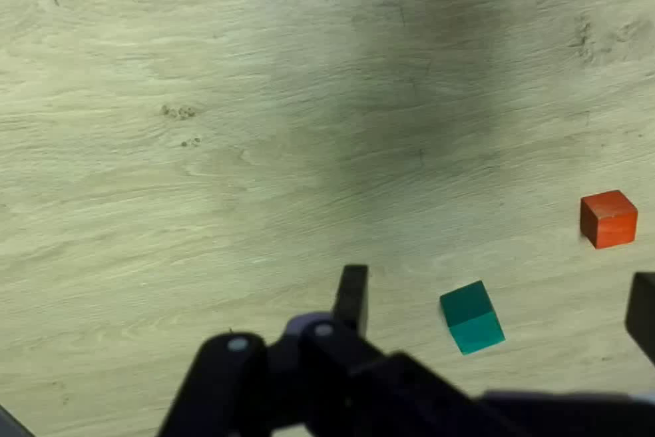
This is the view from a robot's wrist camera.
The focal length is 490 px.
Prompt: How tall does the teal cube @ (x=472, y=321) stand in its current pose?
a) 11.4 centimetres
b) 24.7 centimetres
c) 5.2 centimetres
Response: c

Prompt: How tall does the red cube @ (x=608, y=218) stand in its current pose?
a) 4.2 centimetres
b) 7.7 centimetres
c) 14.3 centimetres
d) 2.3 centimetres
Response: a

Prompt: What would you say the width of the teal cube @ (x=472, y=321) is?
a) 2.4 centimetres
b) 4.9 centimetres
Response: b

